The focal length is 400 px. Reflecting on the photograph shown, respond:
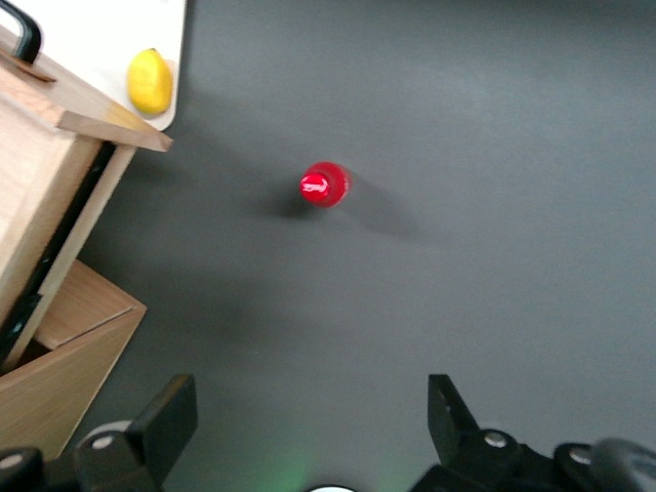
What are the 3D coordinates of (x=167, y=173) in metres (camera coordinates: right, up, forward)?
(-0.242, 0.107, 0.577)

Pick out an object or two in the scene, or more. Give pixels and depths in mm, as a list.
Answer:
- small red bottle [325, 185]: 369 mm
- lemon [150, 82]: 509 mm

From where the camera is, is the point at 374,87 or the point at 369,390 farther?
the point at 369,390

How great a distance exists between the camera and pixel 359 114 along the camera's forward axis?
53.8 cm

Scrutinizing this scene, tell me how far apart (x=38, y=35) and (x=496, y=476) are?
395 mm

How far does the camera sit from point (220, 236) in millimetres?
589

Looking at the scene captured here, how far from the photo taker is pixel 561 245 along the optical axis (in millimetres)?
549

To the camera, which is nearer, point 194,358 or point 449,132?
point 449,132

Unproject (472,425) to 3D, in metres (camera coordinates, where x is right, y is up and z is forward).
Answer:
(0.038, -0.049, 0.107)

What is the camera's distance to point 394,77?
526 mm

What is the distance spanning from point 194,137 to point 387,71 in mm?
286

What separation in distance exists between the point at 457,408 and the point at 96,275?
0.639 m

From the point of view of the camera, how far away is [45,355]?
1.408ft

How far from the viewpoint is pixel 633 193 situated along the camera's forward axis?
528mm

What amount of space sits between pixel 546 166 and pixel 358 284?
30.6 centimetres

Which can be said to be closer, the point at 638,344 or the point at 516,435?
the point at 638,344

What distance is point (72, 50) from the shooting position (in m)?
0.552

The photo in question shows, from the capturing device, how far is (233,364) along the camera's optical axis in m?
0.627
